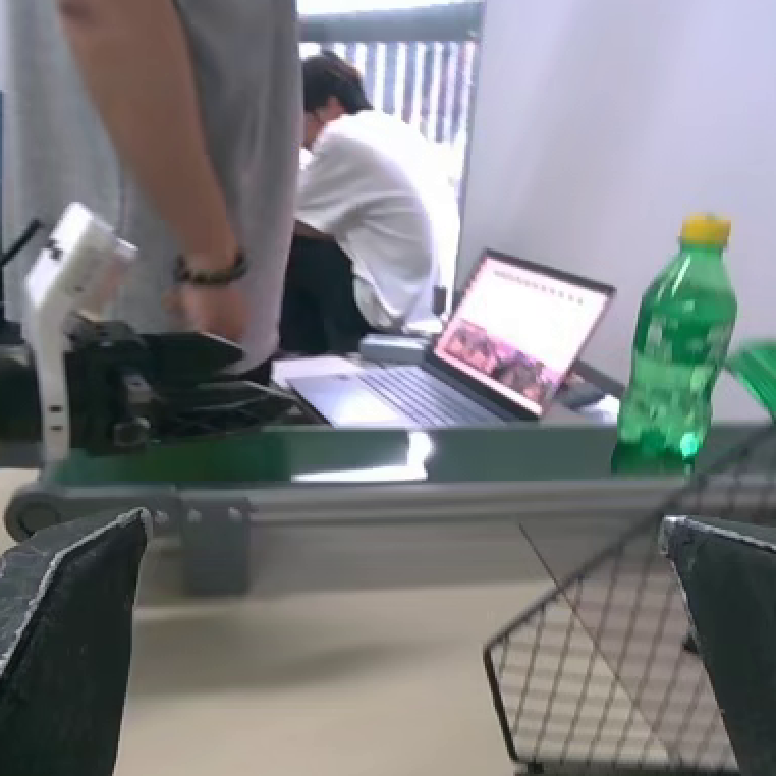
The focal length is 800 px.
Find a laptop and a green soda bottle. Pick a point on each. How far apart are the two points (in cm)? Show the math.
Laptop: at (504, 357), depth ≈ 116.5 cm
Green soda bottle: at (689, 304), depth ≈ 53.7 cm
Gap across the image ≈ 3.6 cm
Depth gap = 116.5 − 53.7 = 62.8 cm
Straight-line distance = √(gap across the image² + depth gap²) = √(3.6² + 62.8²) = 62.9 cm
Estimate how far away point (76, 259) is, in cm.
34.7
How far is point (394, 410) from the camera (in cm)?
115.6
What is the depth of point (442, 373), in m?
1.292
